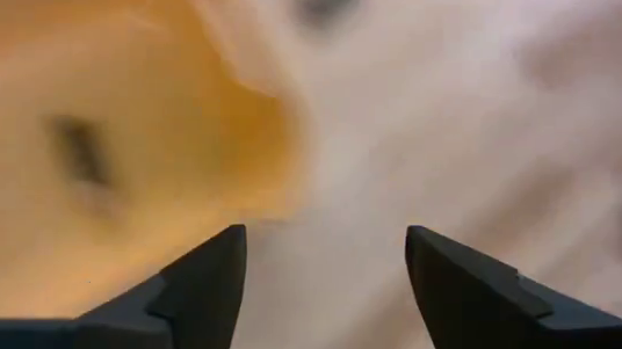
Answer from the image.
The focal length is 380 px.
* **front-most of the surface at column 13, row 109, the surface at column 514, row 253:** The surface at column 13, row 109.
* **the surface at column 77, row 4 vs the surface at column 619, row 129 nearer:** The surface at column 77, row 4.
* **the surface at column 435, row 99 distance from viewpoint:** 0.267 m.
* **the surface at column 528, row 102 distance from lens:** 0.296 m.
